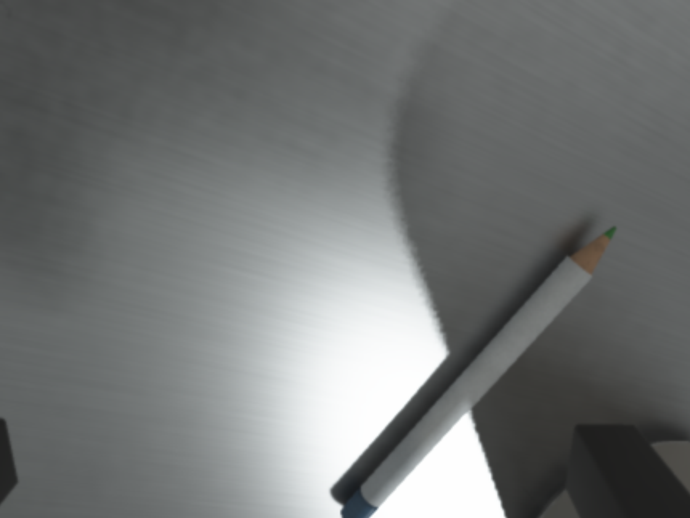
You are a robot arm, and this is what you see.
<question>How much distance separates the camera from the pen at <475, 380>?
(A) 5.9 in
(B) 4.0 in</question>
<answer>A</answer>
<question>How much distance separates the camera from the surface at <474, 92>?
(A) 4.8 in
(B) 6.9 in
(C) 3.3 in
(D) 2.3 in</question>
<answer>A</answer>
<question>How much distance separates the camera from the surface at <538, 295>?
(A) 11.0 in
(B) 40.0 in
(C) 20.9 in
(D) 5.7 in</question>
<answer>D</answer>
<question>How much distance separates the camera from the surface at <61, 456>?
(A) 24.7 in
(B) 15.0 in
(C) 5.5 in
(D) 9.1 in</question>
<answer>C</answer>
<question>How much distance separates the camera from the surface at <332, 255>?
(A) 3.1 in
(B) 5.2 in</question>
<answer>B</answer>
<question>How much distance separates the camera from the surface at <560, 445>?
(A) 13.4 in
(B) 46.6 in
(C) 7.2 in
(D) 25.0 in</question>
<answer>C</answer>
